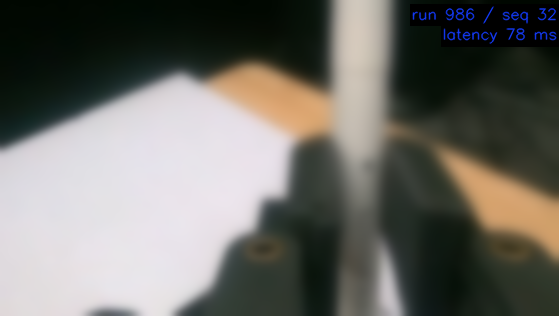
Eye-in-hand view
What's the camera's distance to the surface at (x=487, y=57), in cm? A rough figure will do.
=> 191
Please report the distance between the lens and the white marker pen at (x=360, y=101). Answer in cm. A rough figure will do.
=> 9
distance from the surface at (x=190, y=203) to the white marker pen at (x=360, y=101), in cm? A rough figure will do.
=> 30
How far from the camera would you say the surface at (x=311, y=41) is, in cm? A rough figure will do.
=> 151
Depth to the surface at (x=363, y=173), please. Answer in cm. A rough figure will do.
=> 10
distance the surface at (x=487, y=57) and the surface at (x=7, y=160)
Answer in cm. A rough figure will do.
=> 190
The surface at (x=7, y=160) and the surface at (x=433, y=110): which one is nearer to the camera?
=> surface at (x=7, y=160)
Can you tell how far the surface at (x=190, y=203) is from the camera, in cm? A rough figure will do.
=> 37
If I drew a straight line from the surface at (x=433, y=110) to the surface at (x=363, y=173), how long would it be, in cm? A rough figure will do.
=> 173
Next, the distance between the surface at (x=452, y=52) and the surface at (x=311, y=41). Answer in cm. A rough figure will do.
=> 57
